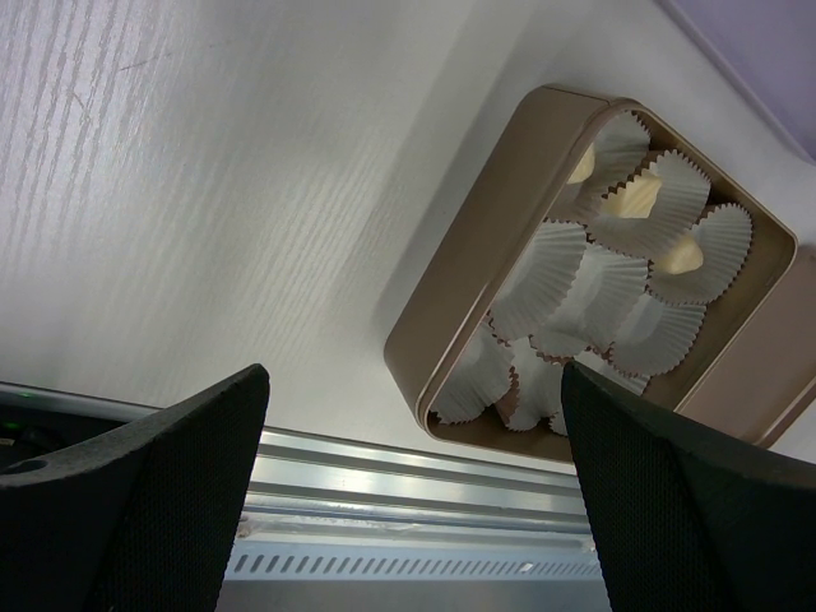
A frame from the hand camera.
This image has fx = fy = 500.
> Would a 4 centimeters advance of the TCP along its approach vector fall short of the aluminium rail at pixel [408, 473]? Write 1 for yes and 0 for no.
1
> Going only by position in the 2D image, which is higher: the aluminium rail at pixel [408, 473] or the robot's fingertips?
The robot's fingertips are higher in the 2D image.
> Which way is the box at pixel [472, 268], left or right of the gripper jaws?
For the box at pixel [472, 268], it's right.
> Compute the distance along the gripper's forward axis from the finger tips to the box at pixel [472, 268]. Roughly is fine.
That'd be 9 centimeters.
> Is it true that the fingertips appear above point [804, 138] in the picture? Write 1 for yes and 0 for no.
0.
